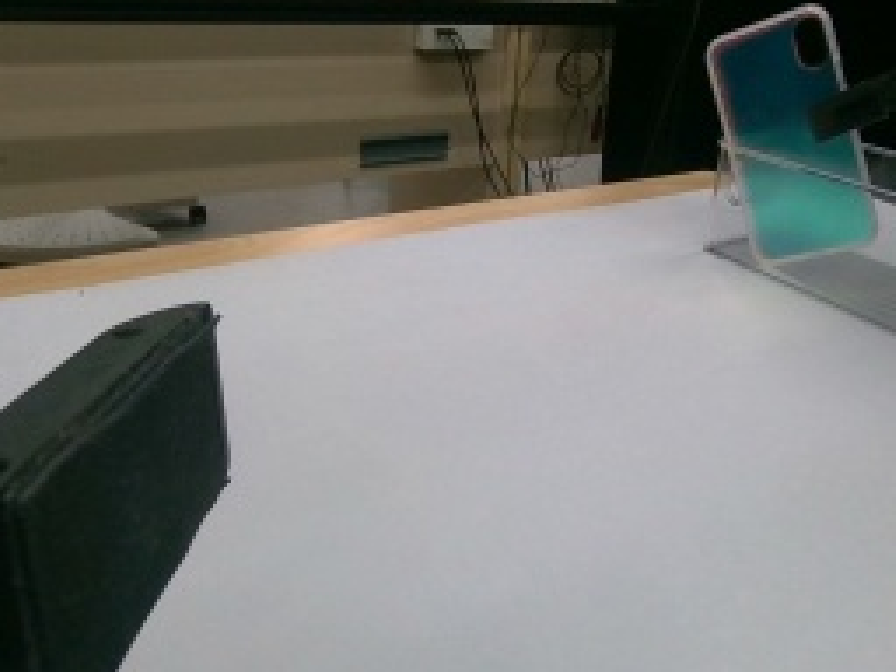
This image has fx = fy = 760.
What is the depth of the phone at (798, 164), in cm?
46.0
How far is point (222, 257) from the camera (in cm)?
48.9
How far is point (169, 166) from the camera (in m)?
1.38
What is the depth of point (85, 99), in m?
1.26
